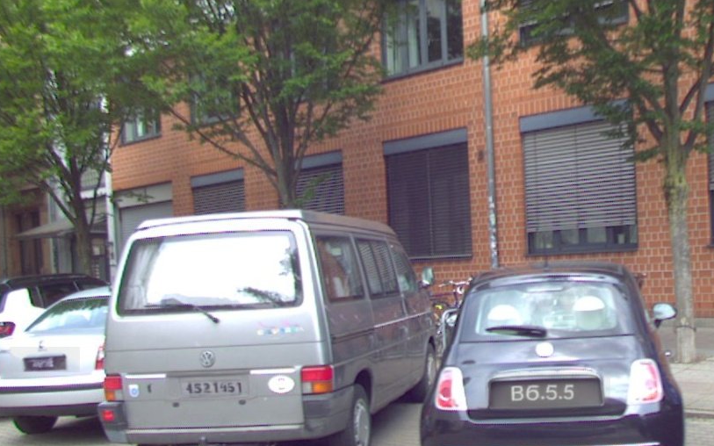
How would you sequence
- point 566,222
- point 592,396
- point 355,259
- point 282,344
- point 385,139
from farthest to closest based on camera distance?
1. point 385,139
2. point 566,222
3. point 355,259
4. point 282,344
5. point 592,396

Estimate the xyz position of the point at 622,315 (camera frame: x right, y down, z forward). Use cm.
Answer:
(152, 51, 487)

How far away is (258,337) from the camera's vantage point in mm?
6095

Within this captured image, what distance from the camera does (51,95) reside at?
70.8 feet

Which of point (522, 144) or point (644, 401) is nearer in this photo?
point (644, 401)

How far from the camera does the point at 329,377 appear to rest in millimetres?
6008

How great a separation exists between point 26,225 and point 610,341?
29.1m

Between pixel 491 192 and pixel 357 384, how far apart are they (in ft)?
33.6

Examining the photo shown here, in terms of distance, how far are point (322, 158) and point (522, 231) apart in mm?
5777

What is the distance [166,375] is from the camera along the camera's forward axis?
20.5 ft

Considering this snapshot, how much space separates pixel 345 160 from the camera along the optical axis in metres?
19.5

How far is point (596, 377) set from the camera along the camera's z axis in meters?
4.80

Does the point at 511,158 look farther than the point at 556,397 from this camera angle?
Yes

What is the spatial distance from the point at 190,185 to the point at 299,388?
61.3ft

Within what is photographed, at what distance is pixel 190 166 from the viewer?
78.6ft

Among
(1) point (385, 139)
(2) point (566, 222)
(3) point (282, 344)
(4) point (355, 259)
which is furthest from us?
(1) point (385, 139)

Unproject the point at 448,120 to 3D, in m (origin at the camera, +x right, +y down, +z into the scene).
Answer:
(1.83, -1.96, 17.38)

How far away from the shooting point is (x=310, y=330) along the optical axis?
6.03 m

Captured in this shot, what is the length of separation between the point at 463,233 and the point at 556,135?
2.75 m

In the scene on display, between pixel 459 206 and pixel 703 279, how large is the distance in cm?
537

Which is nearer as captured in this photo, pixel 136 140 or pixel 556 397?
pixel 556 397

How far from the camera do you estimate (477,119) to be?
55.1 ft

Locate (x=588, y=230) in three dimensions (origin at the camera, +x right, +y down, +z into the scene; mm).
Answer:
(4153, 120, 15336)
